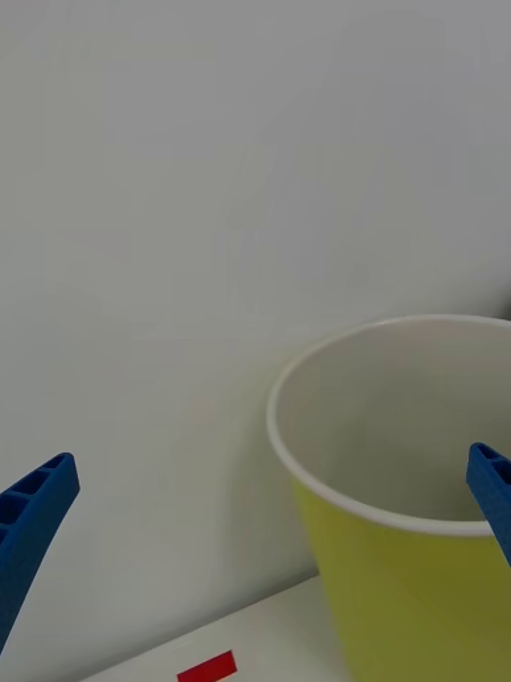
Give the depth of the spot at [450, 428] relative to the camera. Report lengths in millimeters.
Answer: about 415mm
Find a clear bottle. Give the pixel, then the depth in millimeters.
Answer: This image doesn't seem to have a clear bottle in it.
Measured from the camera, is the spot at [382, 46] farther than the light green bin near [424, 565]? Write 1 for yes and 0 for no.
Answer: 1
